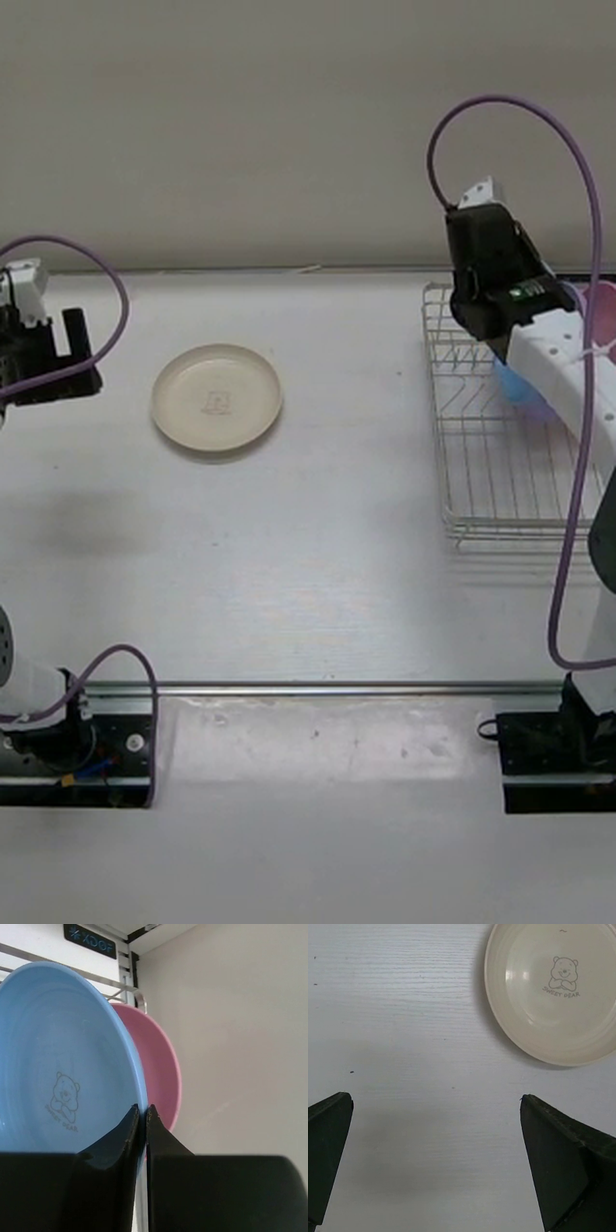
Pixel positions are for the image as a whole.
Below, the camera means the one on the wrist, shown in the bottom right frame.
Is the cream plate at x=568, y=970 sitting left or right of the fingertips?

Right for the cream plate at x=568, y=970.

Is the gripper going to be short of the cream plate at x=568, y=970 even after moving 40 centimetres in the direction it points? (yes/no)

no

